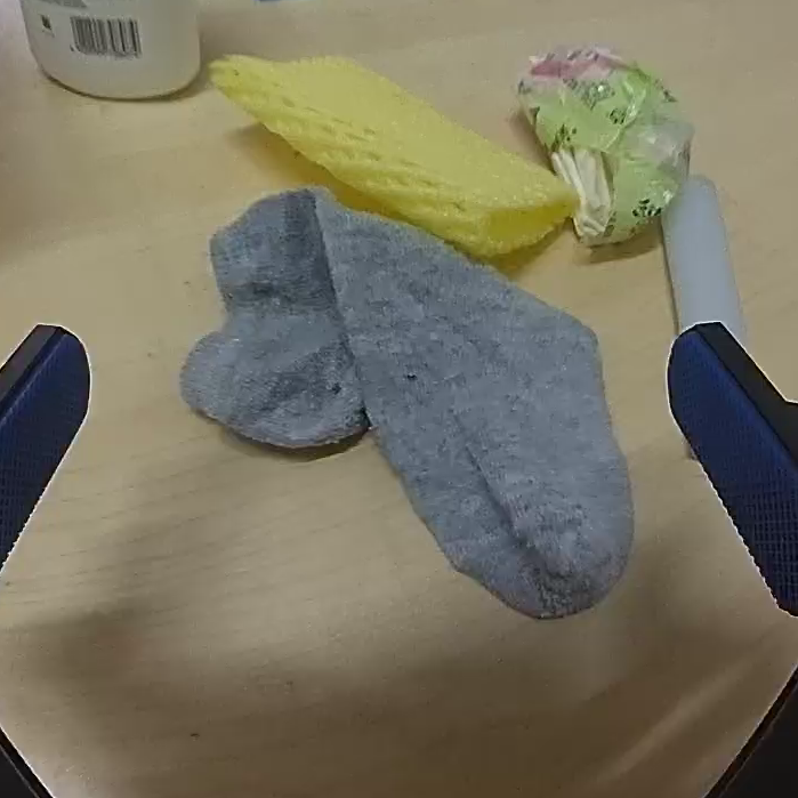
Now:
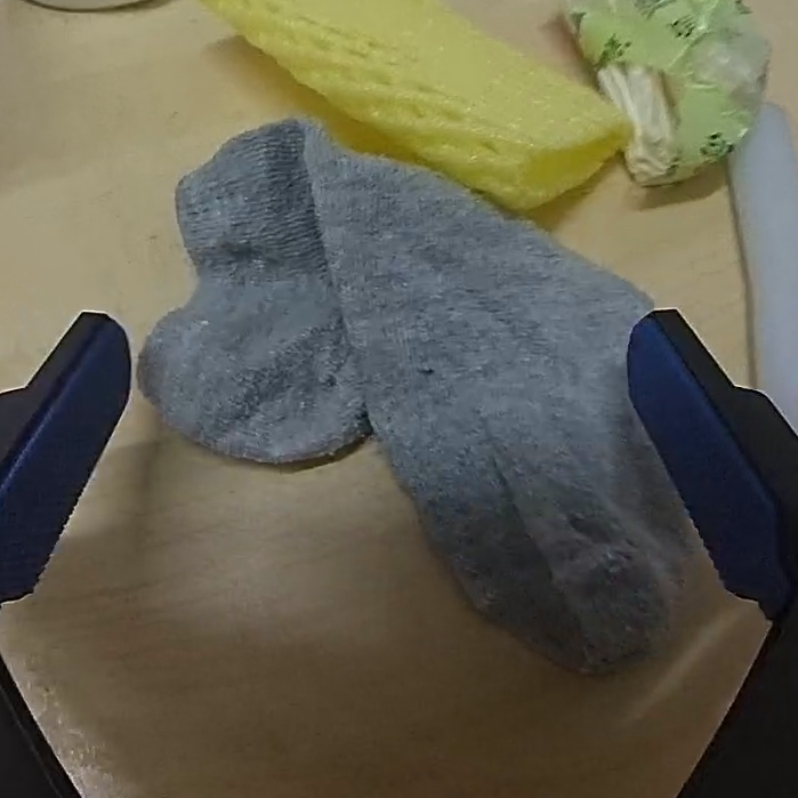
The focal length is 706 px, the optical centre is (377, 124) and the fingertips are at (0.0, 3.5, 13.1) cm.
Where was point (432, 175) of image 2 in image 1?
[414, 229]
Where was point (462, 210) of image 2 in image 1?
[438, 256]
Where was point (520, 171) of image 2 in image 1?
[481, 225]
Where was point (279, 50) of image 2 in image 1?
[293, 135]
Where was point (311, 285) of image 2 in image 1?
[319, 319]
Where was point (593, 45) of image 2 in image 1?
[547, 133]
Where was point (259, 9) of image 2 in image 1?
[276, 102]
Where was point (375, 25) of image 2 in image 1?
[369, 117]
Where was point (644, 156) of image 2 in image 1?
[587, 221]
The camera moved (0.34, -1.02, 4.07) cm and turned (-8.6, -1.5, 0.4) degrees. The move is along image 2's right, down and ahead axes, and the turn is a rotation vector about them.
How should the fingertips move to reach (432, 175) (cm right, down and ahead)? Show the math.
Same point in image 1: (414, 229)
Lens distortion: small
Without the rotation = (414, 229) rotated by (8.6, 1.5, -0.4) degrees = (432, 122)
Shift in y = 122 - 175 = -53 px
Pixels from centre = 122 - 124 = -2 px
Depth = (focal length * move down - pixels from centre * move ahead) / shift = (706 * (-1.02) - (-2) * 4.07) / (-53) = (-720.12 - (-8.14)) / (-53) = -711.98 / (-53) = 13.4 cm
Right of the camera = (x - centre x) * depth / focal length = (432 - 377) * 13.4 / 706 = 1.0 cm
Down from the camera = (y - centre y) * depth / focal length = (175 - 124) * 13.4 / 706 = 1.0 cm
Offset = (right, down, depth) - fingertips = (1.0, 1.0, 13.4) - (0.0, 3.5, 13.1) = (1.0, -2.5, 0.3) cm
Would closing now pinch that exact spot? no
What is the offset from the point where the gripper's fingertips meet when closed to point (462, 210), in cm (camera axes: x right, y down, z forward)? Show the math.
Same point in image 1: (438, 256)
Lens distortion: small
Without the rotation = (438, 256) rotated by (8.6, 1.5, -0.4) degrees = (456, 148)
Shift in y = 148 - 210 = -62 px
Pixels from centre = 148 - 124 = 24 px
Depth = (focal length * move down - pixels from centre * move ahead) / shift = (706 * (-1.02) - 24 * 4.07) / (-62) = (-720.12 - 97.68) / (-62) = -817.8 / (-62) = 13.2 cm
Right of the camera = (x - centre x) * depth / focal length = (462 - 377) * 13.2 / 706 = 1.6 cm
Down from the camera = (y - centre y) * depth / focal length = (210 - 124) * 13.2 / 706 = 1.6 cm
Offset = (right, down, depth) - fingertips = (1.6, 1.6, 13.2) - (0.0, 3.5, 13.1) = (1.6, -1.9, 0.1) cm
Would closing now pinch that exact spot? maybe
